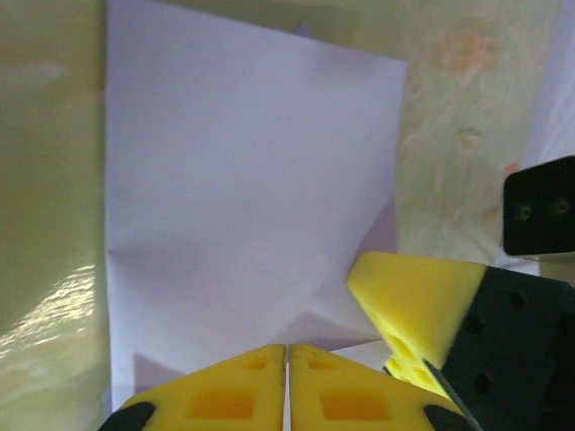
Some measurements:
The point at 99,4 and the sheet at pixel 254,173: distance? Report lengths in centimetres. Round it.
About 6 cm.

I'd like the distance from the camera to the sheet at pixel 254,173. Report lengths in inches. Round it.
About 5 in.

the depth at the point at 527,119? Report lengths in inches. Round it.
About 20 in.

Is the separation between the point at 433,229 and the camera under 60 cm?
Yep.

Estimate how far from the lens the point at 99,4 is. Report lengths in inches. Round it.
About 3 in.

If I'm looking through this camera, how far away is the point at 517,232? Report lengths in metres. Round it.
About 0.18 m.

